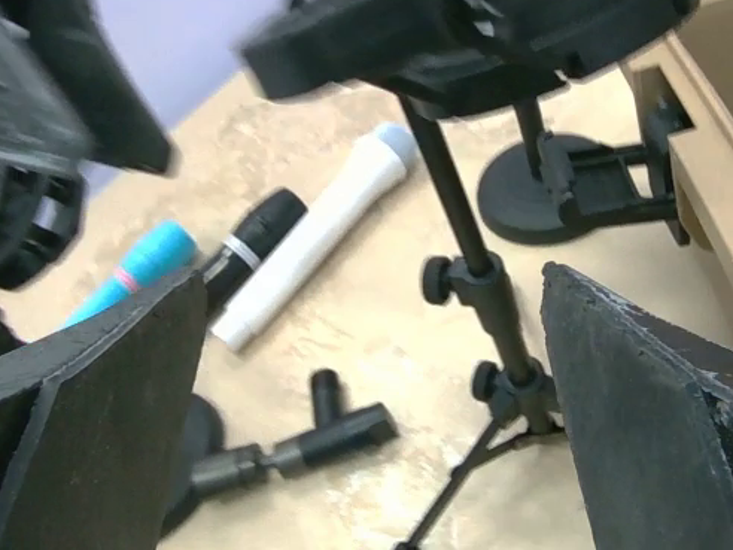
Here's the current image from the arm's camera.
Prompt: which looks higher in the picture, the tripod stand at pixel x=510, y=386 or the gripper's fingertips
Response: In the picture, the gripper's fingertips appear higher than the tripod stand at pixel x=510, y=386.

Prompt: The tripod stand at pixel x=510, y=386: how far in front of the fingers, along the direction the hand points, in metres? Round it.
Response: 0.07 m along the approach axis.

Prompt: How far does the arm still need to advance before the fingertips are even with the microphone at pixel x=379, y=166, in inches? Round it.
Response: The microphone at pixel x=379, y=166 is 12 in ahead.

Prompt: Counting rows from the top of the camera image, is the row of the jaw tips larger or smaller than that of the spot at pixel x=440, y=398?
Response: The row number is smaller for the jaw tips.

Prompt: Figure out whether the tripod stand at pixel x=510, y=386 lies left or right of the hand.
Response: Going by the photo, right.

